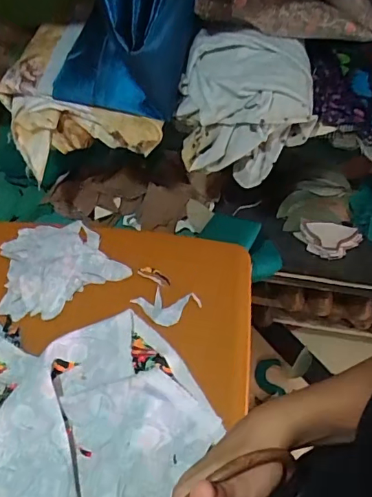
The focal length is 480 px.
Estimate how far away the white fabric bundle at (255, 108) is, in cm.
71.3
